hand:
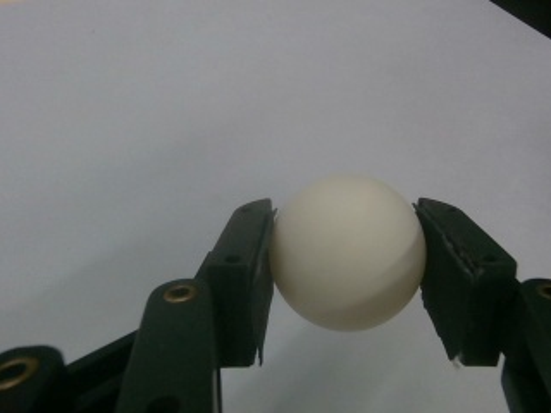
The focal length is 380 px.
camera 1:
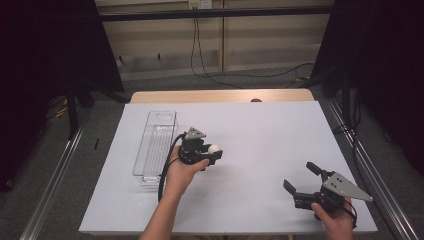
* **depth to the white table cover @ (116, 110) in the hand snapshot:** 0.229 m
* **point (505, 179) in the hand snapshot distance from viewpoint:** 0.245 m
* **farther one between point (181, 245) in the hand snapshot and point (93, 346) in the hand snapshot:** point (181, 245) in the hand snapshot
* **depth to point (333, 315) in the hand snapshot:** 0.080 m
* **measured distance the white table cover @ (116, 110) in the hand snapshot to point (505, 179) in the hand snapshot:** 0.256 m
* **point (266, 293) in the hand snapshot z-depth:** 0.086 m
